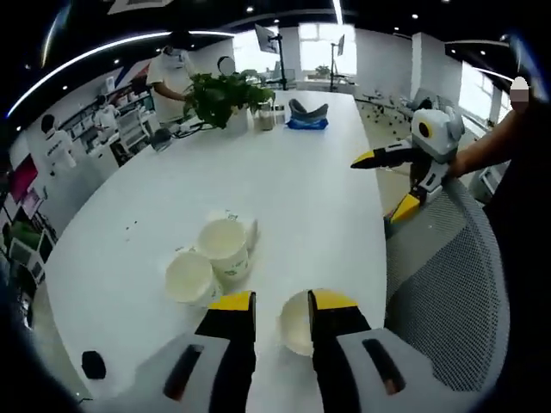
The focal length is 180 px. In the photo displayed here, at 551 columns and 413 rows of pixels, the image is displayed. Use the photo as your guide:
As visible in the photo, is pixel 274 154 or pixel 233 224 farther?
pixel 274 154

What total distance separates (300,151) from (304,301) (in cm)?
50.2

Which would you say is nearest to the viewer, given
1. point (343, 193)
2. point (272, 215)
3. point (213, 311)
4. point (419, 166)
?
point (213, 311)

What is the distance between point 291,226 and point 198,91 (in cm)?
62.5

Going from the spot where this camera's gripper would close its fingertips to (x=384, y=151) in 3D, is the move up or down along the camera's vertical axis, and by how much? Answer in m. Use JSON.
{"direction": "up", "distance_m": 0.143}

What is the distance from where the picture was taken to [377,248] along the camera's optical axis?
30.0cm

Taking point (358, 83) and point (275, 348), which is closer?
point (275, 348)

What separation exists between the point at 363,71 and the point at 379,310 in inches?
219.94

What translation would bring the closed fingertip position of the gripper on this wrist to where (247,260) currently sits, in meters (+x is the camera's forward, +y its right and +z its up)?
(0.147, -0.047, -0.034)

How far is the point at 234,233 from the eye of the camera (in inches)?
9.84

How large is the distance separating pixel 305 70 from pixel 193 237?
18.628 ft

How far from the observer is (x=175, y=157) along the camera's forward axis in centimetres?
66.2

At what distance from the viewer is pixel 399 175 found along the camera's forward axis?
1802mm

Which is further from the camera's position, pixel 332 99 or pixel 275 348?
pixel 332 99

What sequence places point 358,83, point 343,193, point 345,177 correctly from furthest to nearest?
point 358,83, point 345,177, point 343,193

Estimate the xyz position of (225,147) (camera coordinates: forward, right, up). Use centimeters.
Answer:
(65.8, -20.7, 22.4)

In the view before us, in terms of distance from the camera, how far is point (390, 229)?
336 millimetres

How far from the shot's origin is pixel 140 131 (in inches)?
79.35

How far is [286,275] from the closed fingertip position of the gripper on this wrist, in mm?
171

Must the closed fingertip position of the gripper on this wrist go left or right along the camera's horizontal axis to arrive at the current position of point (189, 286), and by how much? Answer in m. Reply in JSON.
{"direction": "left", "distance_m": 0.110}

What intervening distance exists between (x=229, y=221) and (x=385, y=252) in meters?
0.279

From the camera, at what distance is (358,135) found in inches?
26.52

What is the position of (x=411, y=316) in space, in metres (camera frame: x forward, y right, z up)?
(0.187, 0.203, -0.171)

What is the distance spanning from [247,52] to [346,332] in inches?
248.57

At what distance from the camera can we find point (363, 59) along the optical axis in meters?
3.400

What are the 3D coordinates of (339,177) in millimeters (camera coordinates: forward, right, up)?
(463, 159, 74)

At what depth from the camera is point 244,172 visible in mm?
514
